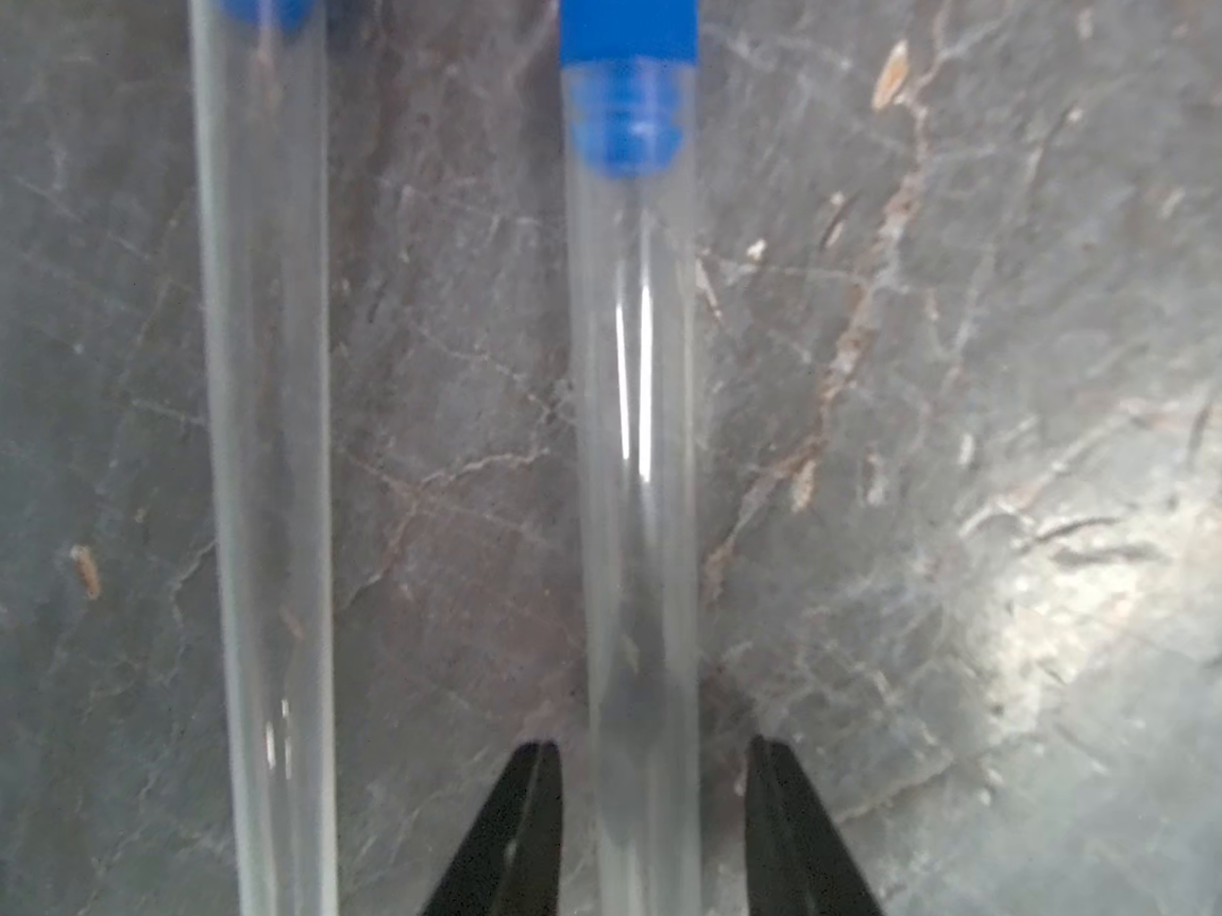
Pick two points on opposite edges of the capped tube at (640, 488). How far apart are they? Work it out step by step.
True size ≈ 1.5 cm
Endpoints: (580, 488), (695, 488)
Size in pixels = 695 - 580 = 115 px
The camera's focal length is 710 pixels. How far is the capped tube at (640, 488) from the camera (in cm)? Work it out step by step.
Distance = focal length · true size / size in pixels = 710 · 1.5 / 115 = 9.3 cm
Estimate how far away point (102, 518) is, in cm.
11.4
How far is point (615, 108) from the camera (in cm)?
8.3
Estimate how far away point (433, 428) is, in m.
0.10
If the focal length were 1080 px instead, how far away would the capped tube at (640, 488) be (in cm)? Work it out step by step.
Distance = focal length · true size / size in pixels = 1080 · 1.5 / 115 = 14.1 cm
